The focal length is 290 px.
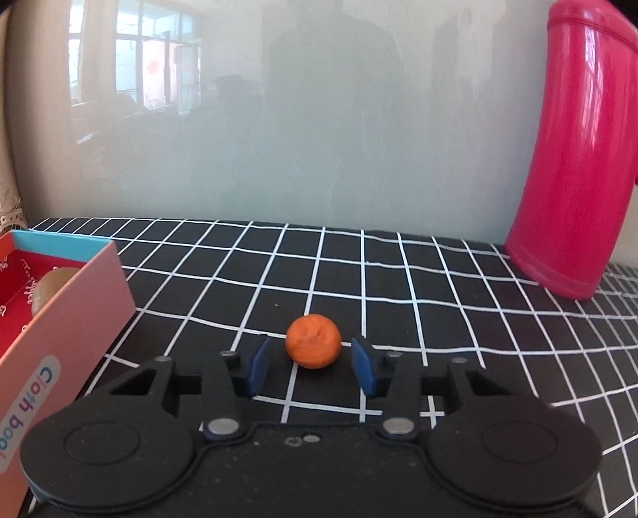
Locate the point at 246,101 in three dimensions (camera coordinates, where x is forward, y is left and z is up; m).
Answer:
(0.283, 0.072, 0.187)

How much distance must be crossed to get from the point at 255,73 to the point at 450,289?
0.954ft

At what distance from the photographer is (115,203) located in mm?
364

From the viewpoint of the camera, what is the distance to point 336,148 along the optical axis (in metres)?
0.30

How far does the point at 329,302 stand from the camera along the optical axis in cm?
21.3

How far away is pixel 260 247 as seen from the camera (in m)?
0.27

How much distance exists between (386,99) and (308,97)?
0.08 metres

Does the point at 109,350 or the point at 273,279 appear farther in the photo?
the point at 273,279

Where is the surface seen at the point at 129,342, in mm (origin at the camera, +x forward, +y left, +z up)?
(166, 121, -47)

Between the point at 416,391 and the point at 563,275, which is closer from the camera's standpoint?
the point at 416,391

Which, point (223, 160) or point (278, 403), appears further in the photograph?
point (223, 160)

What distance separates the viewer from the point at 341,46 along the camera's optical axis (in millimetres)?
240

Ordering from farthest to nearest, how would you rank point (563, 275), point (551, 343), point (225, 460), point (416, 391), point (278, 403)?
point (563, 275) > point (551, 343) > point (278, 403) > point (416, 391) > point (225, 460)

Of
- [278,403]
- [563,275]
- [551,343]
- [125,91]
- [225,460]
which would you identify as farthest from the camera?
[125,91]

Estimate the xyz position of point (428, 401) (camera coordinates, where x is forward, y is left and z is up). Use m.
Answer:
(0.137, -0.061, -0.069)

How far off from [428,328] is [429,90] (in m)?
0.24

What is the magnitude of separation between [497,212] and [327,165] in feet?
0.72

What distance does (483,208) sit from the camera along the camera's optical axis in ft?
1.03

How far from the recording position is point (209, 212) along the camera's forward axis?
1.177 feet

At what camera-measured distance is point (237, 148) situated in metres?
0.31

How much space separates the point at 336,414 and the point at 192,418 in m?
0.07

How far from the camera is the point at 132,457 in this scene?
0.133 feet

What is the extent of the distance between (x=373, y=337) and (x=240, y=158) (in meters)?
0.25
